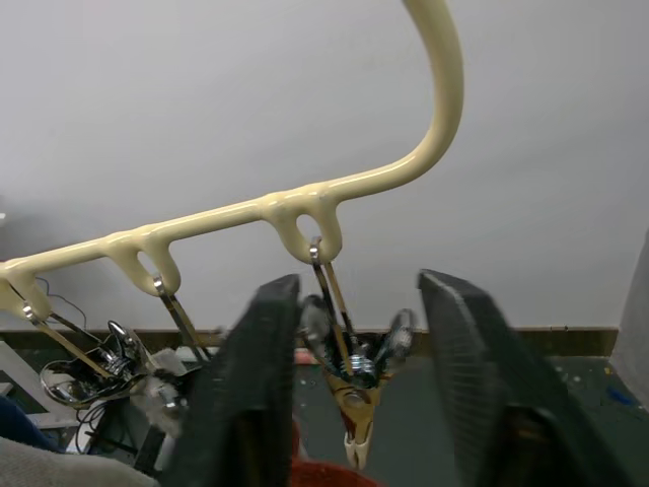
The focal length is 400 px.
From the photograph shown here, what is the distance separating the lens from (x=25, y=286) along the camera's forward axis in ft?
0.551

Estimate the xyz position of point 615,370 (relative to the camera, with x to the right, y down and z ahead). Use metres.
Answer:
(0.690, 0.314, 0.923)

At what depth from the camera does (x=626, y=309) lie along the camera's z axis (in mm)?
855

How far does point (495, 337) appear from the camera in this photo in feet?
0.231

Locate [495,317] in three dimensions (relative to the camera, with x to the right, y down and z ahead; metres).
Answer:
(0.033, 0.015, 0.076)

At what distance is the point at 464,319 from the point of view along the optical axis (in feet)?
0.250

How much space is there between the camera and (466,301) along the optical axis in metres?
0.080

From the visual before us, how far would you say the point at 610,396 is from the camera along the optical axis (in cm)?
88.2

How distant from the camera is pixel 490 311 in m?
0.077

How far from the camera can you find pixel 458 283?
0.090m

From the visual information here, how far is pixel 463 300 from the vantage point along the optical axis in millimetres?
81

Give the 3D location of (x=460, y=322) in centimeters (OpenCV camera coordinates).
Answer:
(2.7, 1.6, 7.8)
